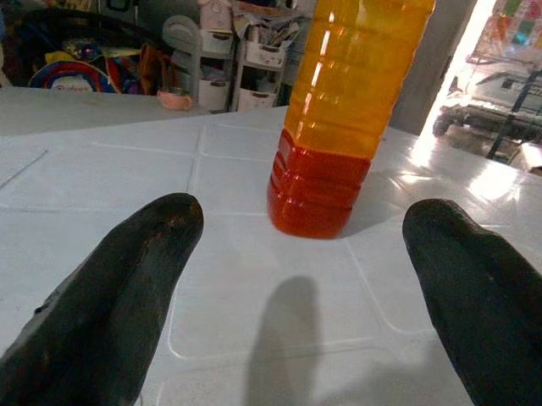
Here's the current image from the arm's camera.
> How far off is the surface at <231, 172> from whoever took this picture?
28.8 cm
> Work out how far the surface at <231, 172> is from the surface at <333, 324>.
16.2 cm
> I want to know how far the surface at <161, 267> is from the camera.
7.6 cm
